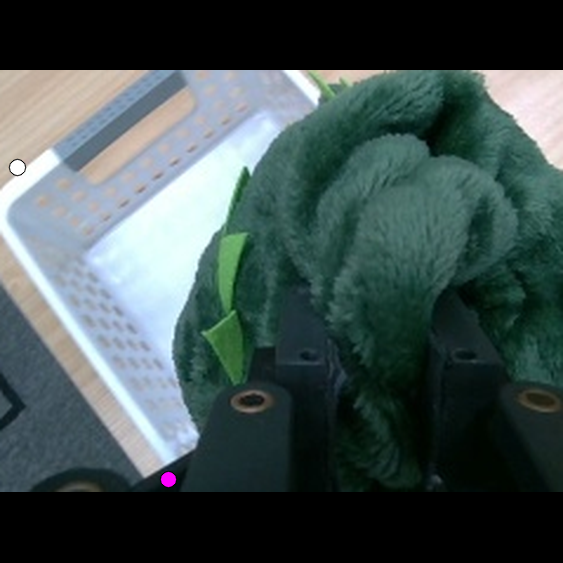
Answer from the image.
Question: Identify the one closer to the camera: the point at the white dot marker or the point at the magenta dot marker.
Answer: The point at the magenta dot marker sits closer.

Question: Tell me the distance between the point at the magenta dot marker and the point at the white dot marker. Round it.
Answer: I get 35 centimeters.

